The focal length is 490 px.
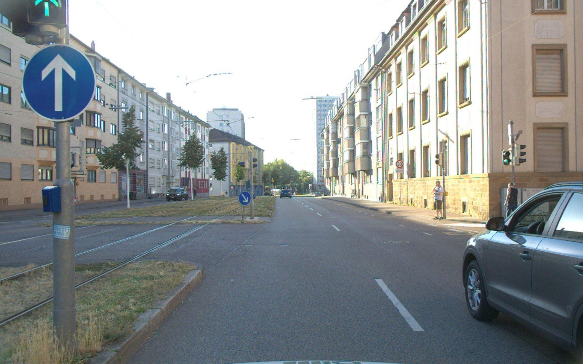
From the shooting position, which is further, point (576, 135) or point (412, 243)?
point (576, 135)

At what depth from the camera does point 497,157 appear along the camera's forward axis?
22.0 meters

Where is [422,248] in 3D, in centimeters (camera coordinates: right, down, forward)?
(312, 163, 1208)

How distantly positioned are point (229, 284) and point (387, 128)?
36.1m

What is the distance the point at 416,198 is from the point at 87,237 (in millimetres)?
23449

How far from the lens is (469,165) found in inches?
977

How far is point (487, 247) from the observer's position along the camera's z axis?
5442mm

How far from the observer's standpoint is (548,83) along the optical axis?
2227cm

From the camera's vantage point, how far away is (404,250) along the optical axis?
1182 cm

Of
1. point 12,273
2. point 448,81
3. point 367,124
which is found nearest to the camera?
point 12,273

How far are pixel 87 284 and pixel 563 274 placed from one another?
6.21 m

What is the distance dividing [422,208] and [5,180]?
3018 cm

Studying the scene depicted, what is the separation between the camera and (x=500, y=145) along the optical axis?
72.1ft

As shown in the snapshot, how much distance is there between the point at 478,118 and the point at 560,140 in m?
3.66

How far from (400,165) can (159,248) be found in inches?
1055

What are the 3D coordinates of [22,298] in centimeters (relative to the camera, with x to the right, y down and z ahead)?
(-376, 155, 671)

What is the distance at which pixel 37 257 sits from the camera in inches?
412

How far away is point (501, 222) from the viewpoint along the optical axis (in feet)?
17.8

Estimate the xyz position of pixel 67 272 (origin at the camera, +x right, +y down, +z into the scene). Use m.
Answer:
(-4.08, 1.59, 8.75)

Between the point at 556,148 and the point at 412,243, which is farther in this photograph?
the point at 556,148

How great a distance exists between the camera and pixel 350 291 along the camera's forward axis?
7.20 meters

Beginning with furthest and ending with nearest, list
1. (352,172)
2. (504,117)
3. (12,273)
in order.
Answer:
(352,172), (504,117), (12,273)

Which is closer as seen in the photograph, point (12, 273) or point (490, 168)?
point (12, 273)
